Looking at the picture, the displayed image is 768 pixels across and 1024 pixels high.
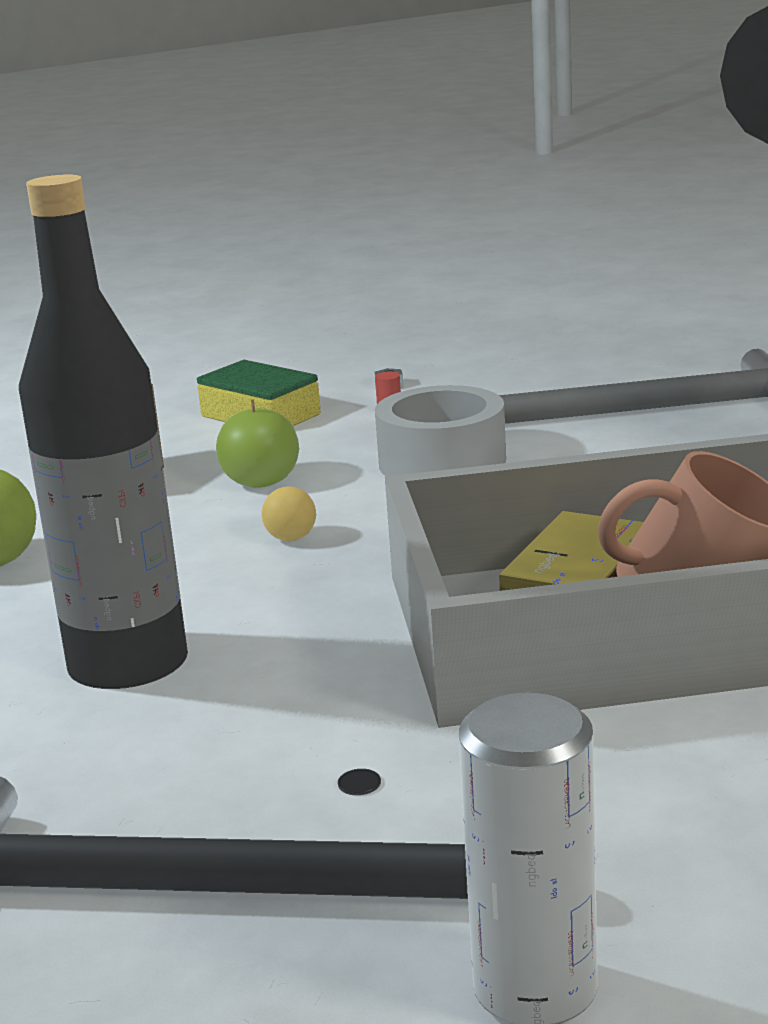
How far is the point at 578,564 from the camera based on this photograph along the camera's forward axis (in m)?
0.923

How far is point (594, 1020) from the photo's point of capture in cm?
63.2

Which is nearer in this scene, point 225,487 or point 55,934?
point 55,934

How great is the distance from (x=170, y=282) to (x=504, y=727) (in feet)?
4.378

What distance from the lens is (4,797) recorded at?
78.3 centimetres

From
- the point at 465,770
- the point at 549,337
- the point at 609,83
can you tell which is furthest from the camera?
the point at 609,83

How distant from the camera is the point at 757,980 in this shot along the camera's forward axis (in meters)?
0.648

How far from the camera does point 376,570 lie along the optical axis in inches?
41.34

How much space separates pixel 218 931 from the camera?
2.305 feet

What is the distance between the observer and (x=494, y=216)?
6.740ft

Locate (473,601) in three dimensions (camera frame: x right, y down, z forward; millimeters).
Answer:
(49, 49, 830)

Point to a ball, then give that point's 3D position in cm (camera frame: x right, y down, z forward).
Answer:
(288,513), at (-6.8, 0.1, 108.2)

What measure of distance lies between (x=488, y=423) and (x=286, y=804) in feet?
1.521

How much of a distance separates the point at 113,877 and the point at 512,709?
23.5 centimetres

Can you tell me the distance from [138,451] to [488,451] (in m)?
0.384

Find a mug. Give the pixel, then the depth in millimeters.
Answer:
(692,518), 857 millimeters

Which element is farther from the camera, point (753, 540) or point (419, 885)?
point (753, 540)

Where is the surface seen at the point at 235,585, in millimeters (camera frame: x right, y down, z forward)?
(-102, 51, 1044)

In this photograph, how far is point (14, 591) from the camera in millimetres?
1060
